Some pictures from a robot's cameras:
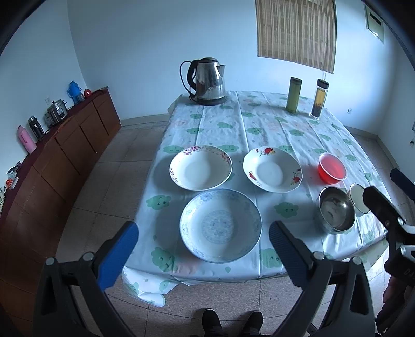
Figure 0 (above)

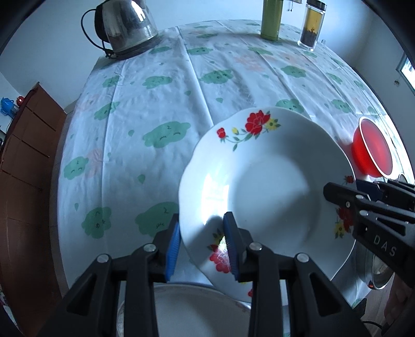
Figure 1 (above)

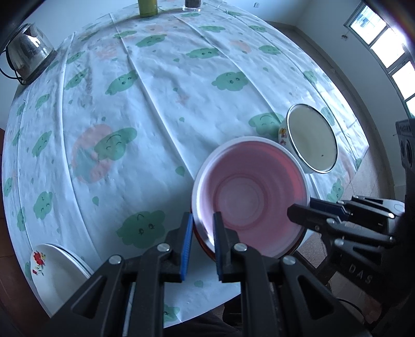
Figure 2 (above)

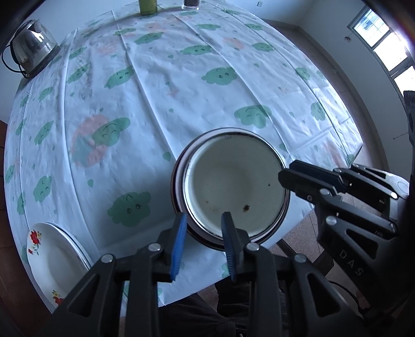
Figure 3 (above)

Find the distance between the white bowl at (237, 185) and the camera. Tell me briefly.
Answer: Around 7.2 inches.
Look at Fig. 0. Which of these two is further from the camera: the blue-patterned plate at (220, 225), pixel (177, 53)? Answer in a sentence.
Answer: It would be pixel (177, 53).
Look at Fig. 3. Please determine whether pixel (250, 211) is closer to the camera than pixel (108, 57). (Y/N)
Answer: Y
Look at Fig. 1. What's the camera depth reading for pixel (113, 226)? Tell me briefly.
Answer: Close to 7.2 inches.
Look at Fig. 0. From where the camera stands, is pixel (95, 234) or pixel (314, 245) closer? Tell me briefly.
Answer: Pixel (314, 245).
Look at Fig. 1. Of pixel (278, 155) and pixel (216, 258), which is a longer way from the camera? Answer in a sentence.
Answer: Pixel (278, 155) is the farther one.
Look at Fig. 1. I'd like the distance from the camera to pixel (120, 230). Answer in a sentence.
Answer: It's about 7.1 inches away.
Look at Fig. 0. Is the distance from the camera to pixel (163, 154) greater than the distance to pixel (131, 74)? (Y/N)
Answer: N
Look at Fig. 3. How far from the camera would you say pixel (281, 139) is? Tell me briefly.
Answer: Maybe 9.2 inches.
